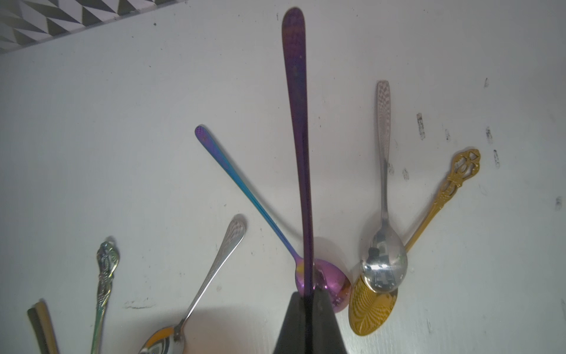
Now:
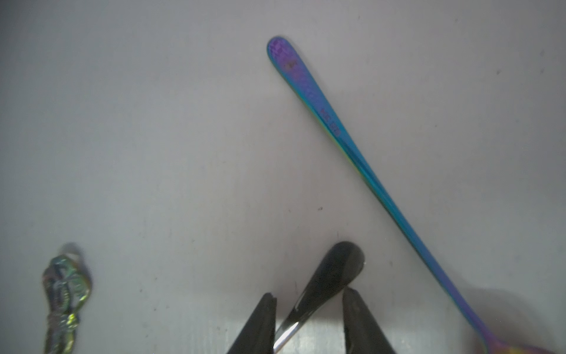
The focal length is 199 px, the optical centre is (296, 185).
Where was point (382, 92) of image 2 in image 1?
[248, 145]
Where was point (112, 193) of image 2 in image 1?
[128, 208]
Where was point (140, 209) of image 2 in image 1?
[141, 215]
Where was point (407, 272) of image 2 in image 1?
[269, 233]
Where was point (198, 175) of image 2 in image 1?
[167, 194]
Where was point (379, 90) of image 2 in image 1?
[247, 144]
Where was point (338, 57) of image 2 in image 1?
[227, 131]
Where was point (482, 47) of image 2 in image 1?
[290, 119]
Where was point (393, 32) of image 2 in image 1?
[250, 117]
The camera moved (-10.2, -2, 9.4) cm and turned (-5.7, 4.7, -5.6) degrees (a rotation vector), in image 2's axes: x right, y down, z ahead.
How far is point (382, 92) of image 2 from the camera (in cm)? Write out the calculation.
Match in image 1: (248, 145)
Lens distortion: small, but non-square pixels can throw off triangulation
Estimated depth ≈ 9.7 cm
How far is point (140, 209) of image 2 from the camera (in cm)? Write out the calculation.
Match in image 1: (141, 215)
Lens distortion: small
Corrected for the turn = (141, 215) rotated by (5.7, -4.7, 5.6) degrees = (113, 179)
Shift in y = 179 − 209 = -30 px
Pixels from centre = 179 − 185 = -6 px
Depth = (focal length × move down − pixels from centre × move ahead) ÷ shift = (199 × (-2) − (-6) × 9.4) ÷ (-30) = (-398 − (-56.4)) ÷ (-30) = -341.6 ÷ (-30) = 11.4 cm
